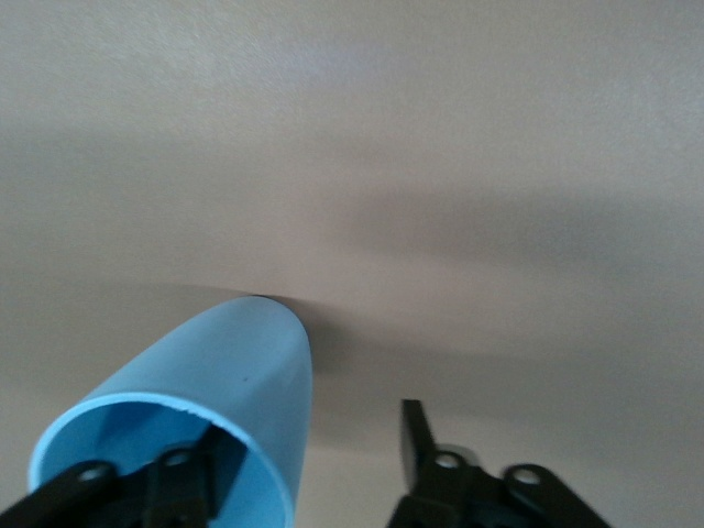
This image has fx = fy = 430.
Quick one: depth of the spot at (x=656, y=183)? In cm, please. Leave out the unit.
19
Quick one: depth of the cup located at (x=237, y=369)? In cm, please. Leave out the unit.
14
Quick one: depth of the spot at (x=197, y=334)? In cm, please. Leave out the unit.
15
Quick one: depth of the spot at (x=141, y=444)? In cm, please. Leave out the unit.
17
